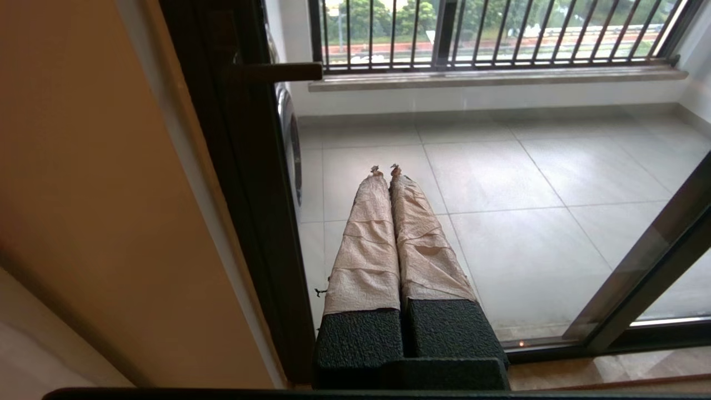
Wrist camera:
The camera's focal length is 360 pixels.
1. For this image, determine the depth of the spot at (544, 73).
218.0 cm
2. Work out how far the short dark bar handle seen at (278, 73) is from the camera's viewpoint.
40.3 cm
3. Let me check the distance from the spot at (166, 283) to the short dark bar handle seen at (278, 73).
36.3 cm
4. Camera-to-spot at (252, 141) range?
50.3 cm
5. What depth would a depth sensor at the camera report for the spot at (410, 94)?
215.3 cm
